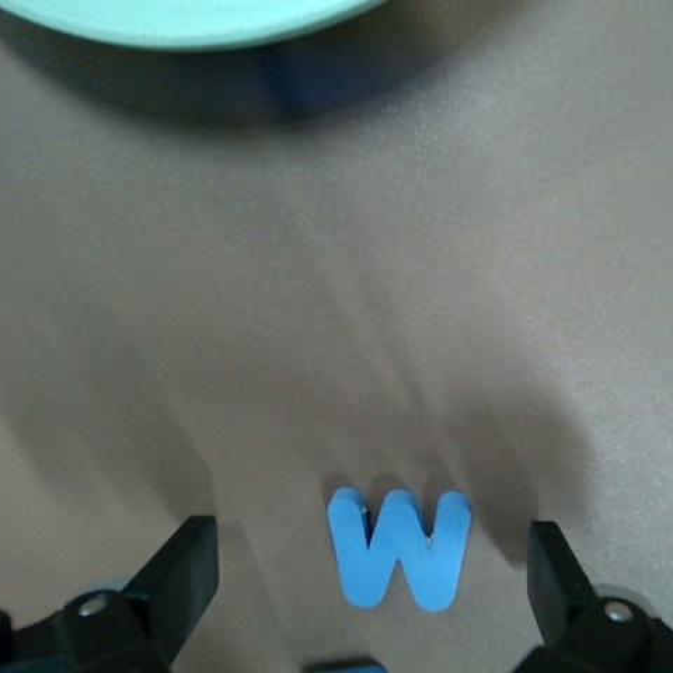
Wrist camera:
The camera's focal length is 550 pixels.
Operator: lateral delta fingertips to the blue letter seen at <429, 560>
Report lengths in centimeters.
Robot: 1.6 centimeters right
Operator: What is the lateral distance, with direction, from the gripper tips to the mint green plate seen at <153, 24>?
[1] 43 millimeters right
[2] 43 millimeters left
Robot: 2
